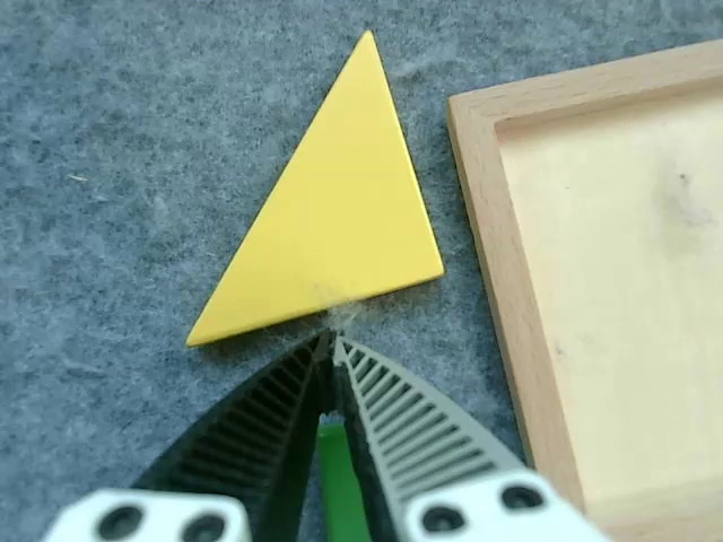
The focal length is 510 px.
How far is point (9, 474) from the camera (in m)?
0.14
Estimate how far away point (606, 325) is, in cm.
13.1
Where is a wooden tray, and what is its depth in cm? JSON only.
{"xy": [485, 225], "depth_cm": 13.0}
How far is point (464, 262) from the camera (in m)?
0.14
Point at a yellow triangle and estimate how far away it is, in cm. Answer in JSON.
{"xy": [328, 216], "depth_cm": 12.9}
